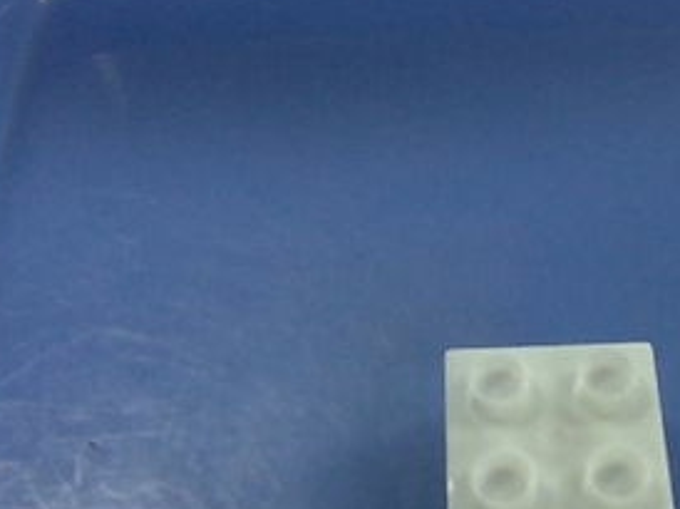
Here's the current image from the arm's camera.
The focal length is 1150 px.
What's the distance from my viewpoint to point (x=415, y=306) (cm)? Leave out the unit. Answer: 20.6
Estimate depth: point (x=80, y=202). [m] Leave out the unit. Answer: 0.229
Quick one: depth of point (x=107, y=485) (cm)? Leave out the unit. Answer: 19.2
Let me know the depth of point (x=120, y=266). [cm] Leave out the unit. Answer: 21.8
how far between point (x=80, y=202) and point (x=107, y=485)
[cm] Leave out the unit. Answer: 6.1
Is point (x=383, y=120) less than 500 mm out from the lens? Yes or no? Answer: yes
